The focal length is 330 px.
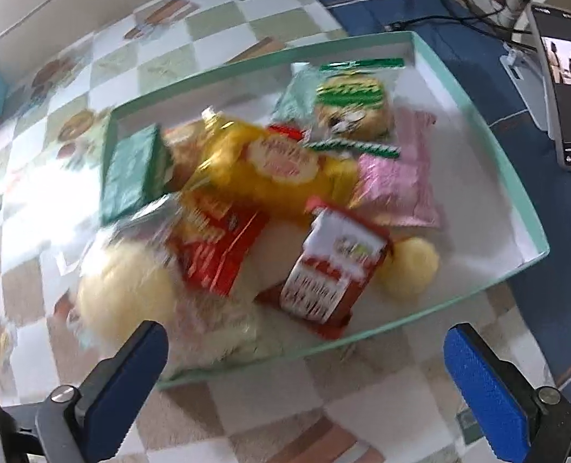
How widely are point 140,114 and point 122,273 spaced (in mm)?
176

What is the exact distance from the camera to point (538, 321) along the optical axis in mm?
187

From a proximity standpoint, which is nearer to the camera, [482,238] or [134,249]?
[134,249]

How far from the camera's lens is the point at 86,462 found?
1.77 inches

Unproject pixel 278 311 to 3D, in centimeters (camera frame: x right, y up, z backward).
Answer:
(-0.5, -5.2, -21.2)

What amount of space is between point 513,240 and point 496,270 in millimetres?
31

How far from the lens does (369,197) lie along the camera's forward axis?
200mm

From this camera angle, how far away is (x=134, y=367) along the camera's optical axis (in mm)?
84

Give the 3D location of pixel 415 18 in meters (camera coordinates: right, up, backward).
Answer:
(0.149, 0.250, -0.308)

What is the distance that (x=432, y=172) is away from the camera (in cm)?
23.6

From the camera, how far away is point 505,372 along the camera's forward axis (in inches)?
2.72

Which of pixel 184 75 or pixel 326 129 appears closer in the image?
pixel 326 129

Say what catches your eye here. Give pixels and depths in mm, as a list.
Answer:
- green tray (503, 170): 209 mm
- snacks (276, 170): 188 mm

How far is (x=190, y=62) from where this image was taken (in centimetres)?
30.9

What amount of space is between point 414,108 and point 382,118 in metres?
0.088

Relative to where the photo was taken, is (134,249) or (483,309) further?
(483,309)

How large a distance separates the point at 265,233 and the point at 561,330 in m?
0.242

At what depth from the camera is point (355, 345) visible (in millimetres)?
202
